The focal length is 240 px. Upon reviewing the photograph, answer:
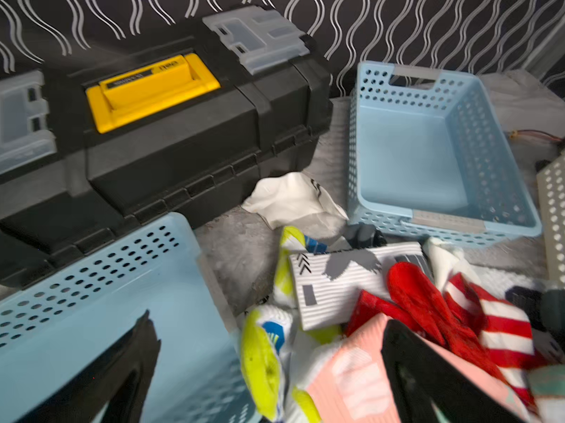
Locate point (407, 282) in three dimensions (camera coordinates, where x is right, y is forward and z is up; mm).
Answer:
(138, 274, -73)

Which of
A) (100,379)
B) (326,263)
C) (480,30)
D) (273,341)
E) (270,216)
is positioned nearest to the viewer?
(100,379)

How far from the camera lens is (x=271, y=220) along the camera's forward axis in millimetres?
364

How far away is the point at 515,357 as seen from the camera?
26.6cm

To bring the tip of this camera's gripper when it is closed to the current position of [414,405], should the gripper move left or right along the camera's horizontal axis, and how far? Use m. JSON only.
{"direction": "right", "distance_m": 0.049}

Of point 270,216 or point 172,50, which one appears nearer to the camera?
point 172,50

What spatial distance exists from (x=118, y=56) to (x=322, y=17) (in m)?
0.333

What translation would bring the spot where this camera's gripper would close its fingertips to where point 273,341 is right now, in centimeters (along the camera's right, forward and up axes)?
(-0.5, 15.8, -8.1)

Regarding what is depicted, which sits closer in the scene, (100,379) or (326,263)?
(100,379)

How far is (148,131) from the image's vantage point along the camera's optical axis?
0.208m

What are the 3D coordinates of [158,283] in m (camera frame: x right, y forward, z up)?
(-0.168, 0.315, -0.090)

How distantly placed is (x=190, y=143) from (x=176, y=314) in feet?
0.673

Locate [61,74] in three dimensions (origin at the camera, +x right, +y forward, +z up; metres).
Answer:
(-0.242, 0.239, 0.140)

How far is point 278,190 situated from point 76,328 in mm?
312

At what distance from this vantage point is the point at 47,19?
0.309 m

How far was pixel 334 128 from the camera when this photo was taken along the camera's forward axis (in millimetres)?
465

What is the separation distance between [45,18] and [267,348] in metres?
0.502

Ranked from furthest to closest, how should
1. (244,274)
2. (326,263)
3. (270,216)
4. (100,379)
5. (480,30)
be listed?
(480,30) > (270,216) > (244,274) > (326,263) > (100,379)

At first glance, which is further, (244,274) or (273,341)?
(244,274)

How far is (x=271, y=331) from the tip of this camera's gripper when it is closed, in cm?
17.0

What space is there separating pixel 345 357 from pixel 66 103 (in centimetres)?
35.0

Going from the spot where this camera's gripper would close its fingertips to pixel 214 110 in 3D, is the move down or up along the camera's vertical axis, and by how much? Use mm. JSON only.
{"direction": "up", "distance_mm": 140}

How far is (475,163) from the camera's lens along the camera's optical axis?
392mm

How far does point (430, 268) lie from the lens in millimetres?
321

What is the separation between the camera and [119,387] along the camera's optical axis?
76 millimetres

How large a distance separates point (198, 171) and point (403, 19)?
47.8 cm

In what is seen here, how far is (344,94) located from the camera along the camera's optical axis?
0.544 metres
